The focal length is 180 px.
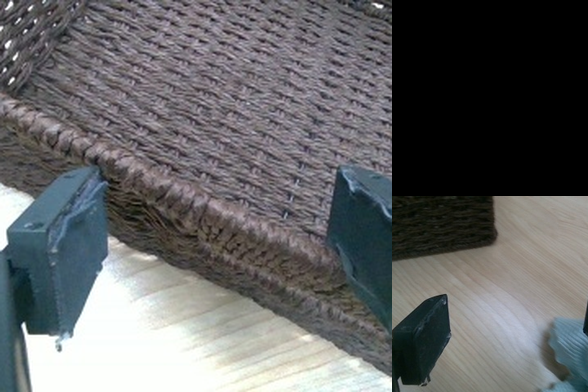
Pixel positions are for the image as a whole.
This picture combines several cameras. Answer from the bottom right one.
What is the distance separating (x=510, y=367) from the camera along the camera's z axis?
15.7 centimetres

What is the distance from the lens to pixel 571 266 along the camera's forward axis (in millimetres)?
202

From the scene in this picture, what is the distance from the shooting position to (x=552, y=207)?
249 mm

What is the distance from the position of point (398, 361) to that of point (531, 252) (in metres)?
0.186

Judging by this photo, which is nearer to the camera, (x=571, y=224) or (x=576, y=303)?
(x=576, y=303)

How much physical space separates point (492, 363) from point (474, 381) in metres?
0.021

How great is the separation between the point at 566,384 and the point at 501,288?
10.8 cm

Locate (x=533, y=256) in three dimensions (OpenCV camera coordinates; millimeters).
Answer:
(53, -45, 211)

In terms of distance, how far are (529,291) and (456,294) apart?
0.257ft

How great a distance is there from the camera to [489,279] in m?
0.200

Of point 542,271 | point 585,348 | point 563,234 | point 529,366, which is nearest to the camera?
point 585,348

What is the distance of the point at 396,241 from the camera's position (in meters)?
0.198

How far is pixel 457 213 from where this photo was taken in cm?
17.5

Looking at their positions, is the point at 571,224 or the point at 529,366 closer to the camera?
the point at 529,366

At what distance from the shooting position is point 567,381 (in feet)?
0.470

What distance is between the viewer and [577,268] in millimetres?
200

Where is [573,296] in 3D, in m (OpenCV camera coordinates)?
(0.089, 0.003, 0.185)

